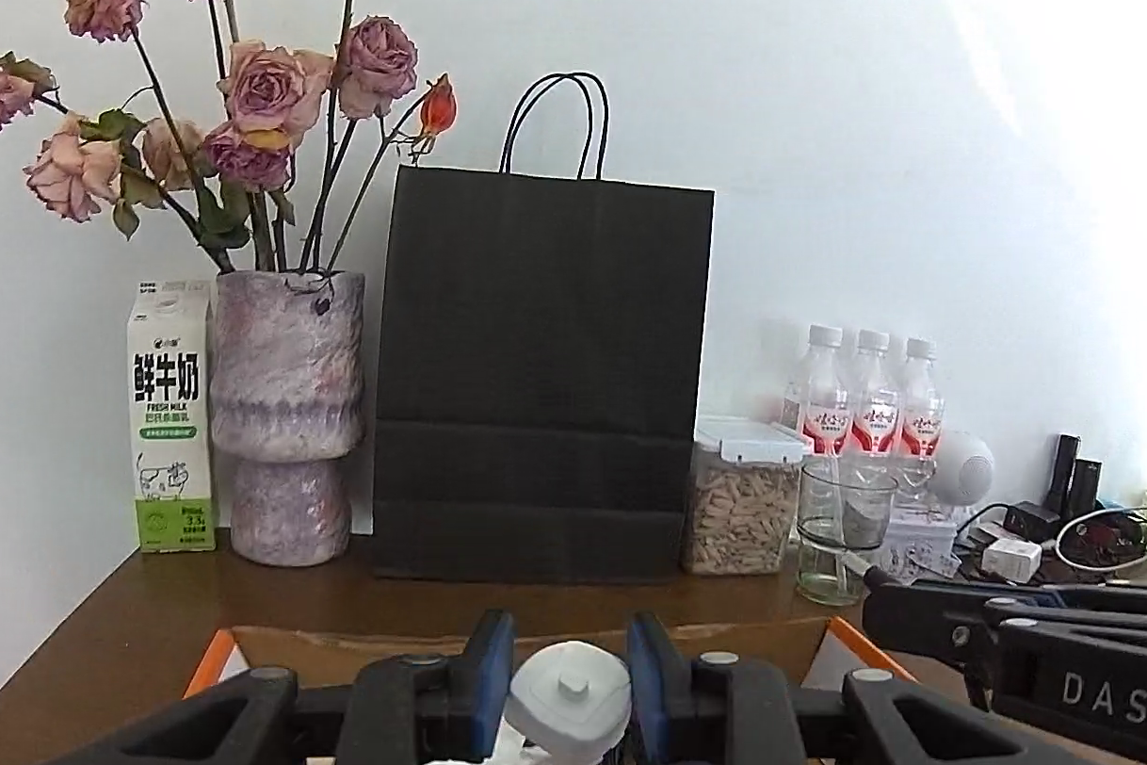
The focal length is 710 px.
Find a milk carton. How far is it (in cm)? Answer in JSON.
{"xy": [170, 416], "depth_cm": 51.4}
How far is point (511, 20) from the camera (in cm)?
56.0
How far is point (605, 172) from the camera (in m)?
0.607
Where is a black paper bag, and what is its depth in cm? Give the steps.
Position in the image: (541, 381)
Opposite edges: (382, 318), (701, 341)
Size in pixels = sqrt((701 - 382)^2 + (341 - 318)^2) = 320 px
Actual size ≈ 24.6 cm
Depth = focal length * actual size / size in pixels = 710 * 24.6 / 320 = 54.6 cm
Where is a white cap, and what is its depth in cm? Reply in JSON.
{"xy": [570, 694], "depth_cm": 13.0}
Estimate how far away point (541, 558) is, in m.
0.564
